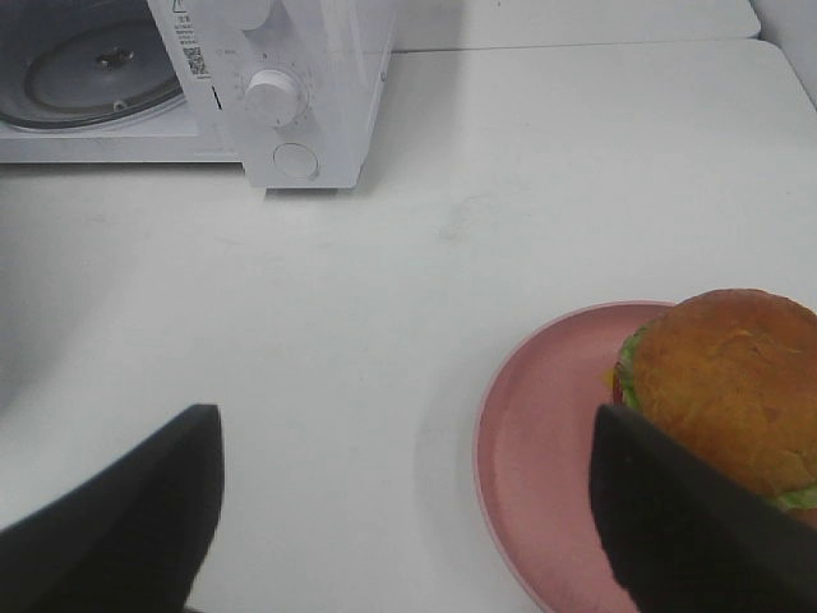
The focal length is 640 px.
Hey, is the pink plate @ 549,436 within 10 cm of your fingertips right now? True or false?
false
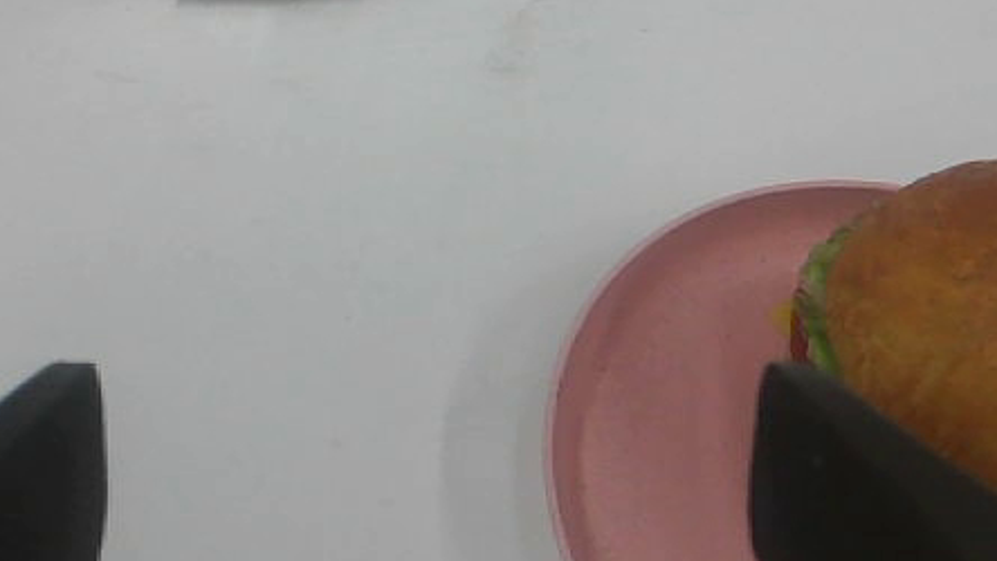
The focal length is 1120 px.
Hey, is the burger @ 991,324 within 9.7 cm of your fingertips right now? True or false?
false
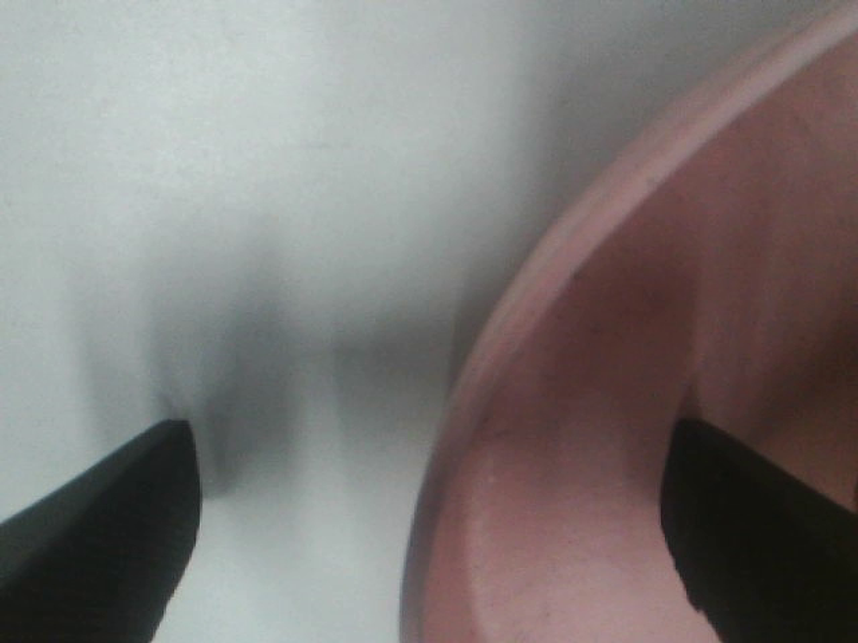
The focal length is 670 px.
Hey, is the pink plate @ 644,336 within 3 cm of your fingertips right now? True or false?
false
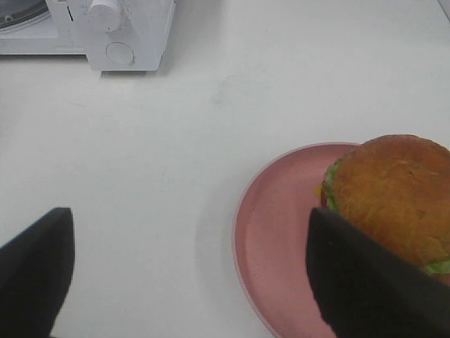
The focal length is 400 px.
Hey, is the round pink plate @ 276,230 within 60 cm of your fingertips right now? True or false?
true
